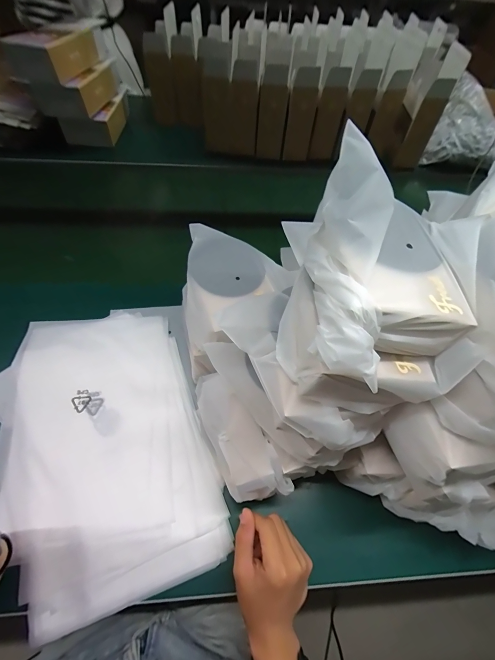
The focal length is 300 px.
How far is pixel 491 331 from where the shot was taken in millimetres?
199

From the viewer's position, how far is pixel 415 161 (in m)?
0.792

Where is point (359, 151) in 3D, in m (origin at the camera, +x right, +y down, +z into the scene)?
(0.081, -0.130, 0.216)

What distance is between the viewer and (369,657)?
3.099 ft

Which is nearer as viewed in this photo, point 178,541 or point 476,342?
point 476,342

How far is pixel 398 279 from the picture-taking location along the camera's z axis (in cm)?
20.9

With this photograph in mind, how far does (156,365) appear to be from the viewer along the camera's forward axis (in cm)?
45.5

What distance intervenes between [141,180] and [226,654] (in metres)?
0.902

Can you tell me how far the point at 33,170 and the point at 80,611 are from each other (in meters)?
0.862

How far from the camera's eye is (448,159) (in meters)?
0.793

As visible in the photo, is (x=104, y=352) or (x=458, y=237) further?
(x=104, y=352)

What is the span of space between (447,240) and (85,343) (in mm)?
475

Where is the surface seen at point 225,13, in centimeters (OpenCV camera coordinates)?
(-5.0, -73.5, 69.0)

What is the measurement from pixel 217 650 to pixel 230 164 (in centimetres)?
89.4

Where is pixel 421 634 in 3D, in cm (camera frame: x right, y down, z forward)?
(55.7, 97.3, 95.1)

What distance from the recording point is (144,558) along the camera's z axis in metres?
0.335

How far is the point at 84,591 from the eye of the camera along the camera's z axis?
0.315 m

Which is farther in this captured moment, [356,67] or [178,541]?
[356,67]

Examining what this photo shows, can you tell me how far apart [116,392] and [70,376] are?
7.2 cm

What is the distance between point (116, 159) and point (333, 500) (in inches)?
33.82

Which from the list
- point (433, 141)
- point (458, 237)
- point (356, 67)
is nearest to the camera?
point (458, 237)

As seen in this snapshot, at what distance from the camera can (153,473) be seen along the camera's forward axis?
0.379 meters

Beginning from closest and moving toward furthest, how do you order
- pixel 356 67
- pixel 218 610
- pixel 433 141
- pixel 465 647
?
pixel 218 610
pixel 356 67
pixel 433 141
pixel 465 647
